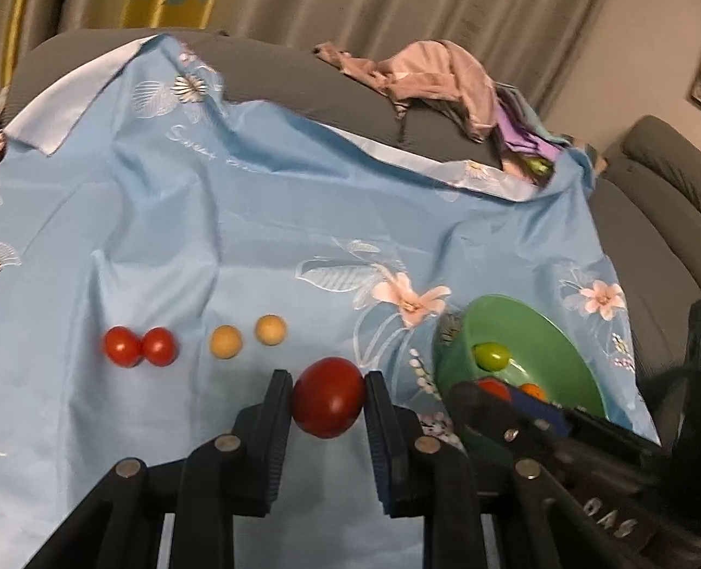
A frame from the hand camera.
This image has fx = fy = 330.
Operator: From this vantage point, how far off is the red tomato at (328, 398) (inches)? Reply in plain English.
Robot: It's roughly 4.2 inches from the lens.
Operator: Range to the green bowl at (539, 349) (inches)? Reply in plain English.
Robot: Roughly 14.0 inches from the viewpoint.
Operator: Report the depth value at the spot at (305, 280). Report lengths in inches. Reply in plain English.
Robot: 12.5 inches or so.
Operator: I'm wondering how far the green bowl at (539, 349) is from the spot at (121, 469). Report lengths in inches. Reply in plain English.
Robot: My estimate is 16.4 inches.
